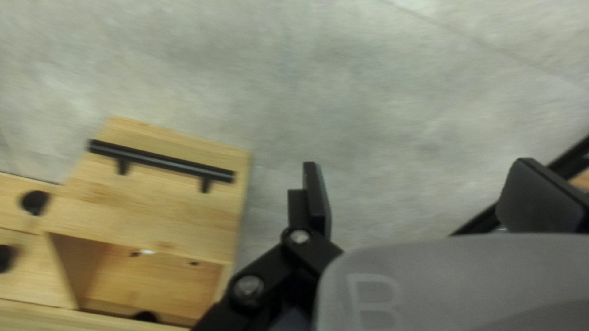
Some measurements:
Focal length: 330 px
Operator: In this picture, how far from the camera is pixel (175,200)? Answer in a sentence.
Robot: The range from the camera to pixel (175,200) is 313 mm.
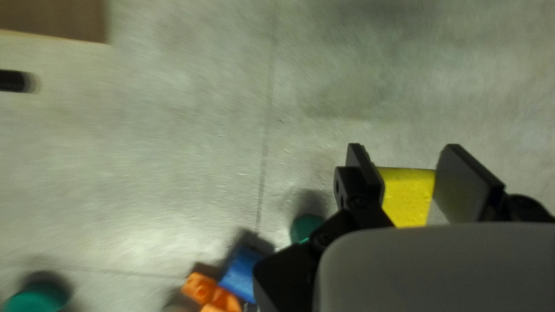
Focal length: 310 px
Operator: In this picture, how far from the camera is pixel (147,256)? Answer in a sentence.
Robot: The range from the camera to pixel (147,256) is 293 mm.
